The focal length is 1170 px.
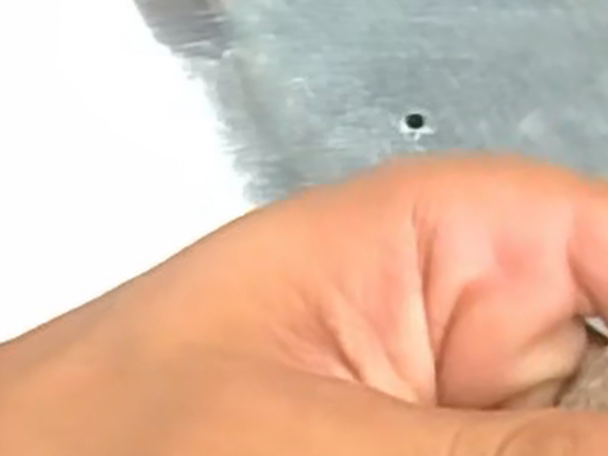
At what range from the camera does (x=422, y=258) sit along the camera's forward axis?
0.156 meters

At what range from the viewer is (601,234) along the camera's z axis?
0.488ft

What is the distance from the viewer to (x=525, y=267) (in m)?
0.151

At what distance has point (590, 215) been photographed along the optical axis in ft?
0.492

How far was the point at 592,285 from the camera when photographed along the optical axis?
0.495 ft
